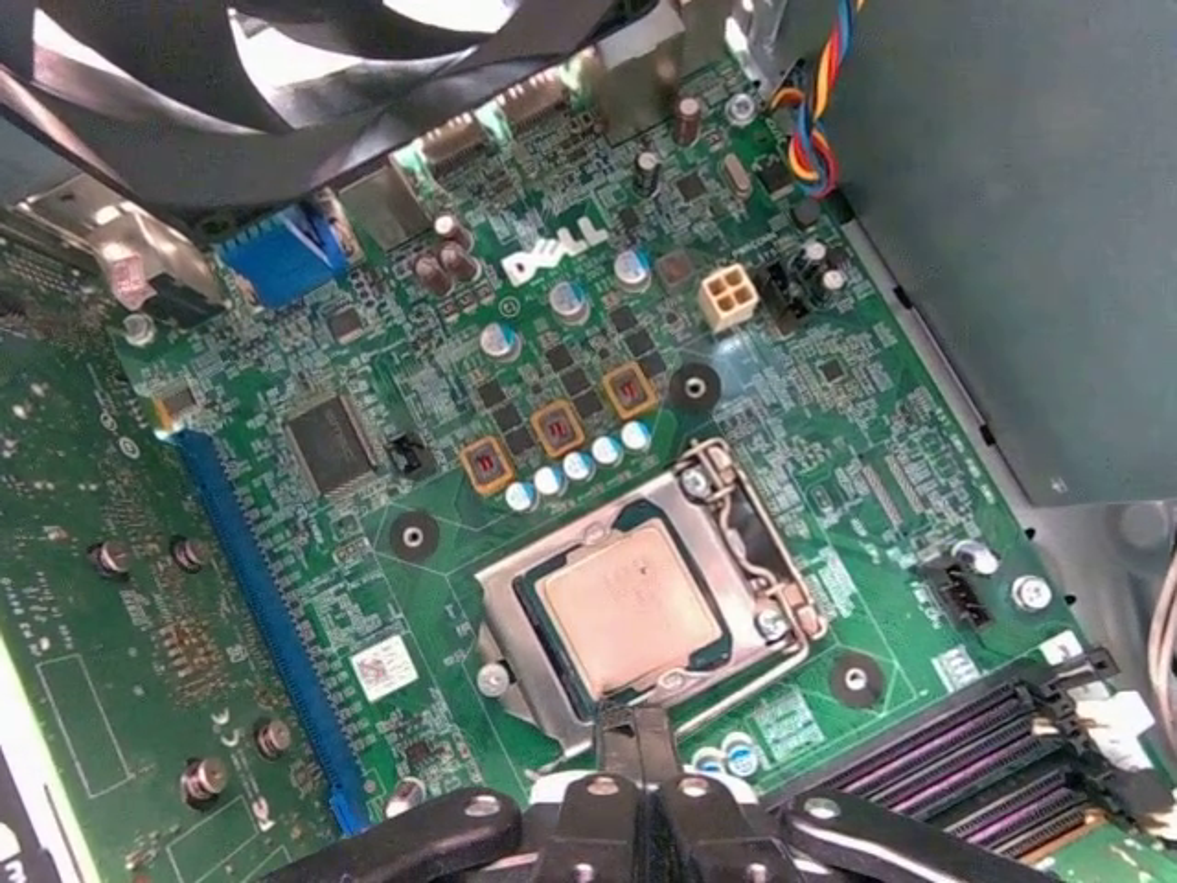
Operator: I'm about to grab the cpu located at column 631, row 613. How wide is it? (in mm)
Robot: roughly 32 millimetres
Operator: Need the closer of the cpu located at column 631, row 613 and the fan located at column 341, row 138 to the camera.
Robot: The fan is closer.
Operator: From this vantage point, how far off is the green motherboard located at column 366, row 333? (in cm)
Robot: I'd estimate 18.0 centimetres.
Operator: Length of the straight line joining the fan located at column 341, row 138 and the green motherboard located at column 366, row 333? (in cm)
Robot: They're about 6.0 centimetres apart.
